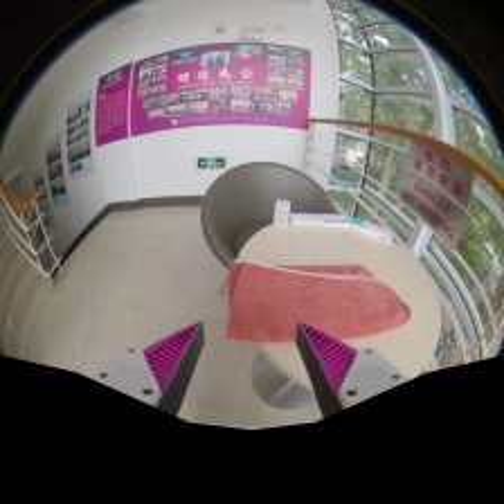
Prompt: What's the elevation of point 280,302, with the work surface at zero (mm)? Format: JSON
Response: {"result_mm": 21}

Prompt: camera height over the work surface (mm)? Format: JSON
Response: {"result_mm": 297}

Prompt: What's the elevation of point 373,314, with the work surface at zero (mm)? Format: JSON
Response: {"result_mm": 21}

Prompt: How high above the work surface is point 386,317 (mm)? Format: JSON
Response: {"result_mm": 22}

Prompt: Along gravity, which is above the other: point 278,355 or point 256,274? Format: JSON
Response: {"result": "point 256,274"}

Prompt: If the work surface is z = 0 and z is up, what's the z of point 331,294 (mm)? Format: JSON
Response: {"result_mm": 22}

